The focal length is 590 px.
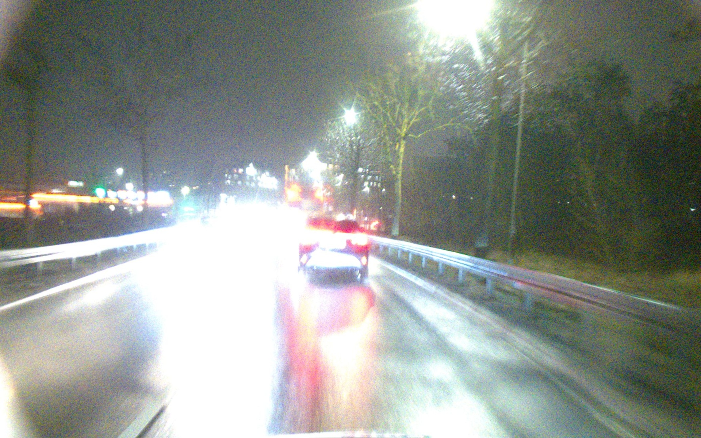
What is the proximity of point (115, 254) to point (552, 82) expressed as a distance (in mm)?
14719

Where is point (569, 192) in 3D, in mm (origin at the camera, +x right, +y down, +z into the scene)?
(8165, -828, 22625)

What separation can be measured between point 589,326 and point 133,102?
72.3 ft

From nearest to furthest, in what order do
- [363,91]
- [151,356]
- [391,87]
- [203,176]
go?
[151,356] → [391,87] → [363,91] → [203,176]

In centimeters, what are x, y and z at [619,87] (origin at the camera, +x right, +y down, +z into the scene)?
(1794, -832, 4018)

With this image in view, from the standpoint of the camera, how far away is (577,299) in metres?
7.07

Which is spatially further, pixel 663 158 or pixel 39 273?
pixel 663 158

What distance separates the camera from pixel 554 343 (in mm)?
7024

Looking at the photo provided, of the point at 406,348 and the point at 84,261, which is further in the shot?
the point at 84,261

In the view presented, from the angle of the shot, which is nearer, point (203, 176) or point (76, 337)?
point (76, 337)

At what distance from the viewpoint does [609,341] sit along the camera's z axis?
23.1 feet

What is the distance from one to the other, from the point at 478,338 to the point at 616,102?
3518cm

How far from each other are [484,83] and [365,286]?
18.3 ft

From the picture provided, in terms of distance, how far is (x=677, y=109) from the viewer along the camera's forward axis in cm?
2859

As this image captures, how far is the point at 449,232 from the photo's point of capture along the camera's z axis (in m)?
40.4

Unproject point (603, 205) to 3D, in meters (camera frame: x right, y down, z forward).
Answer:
(9.37, -0.36, 22.31)

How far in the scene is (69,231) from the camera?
24259 millimetres

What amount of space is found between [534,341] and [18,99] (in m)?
12.1

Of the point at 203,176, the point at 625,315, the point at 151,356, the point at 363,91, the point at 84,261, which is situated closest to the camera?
the point at 625,315

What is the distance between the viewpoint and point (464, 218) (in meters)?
42.8

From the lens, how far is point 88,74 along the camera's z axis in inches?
944

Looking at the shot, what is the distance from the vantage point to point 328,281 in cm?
1319

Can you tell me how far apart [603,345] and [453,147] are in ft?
174
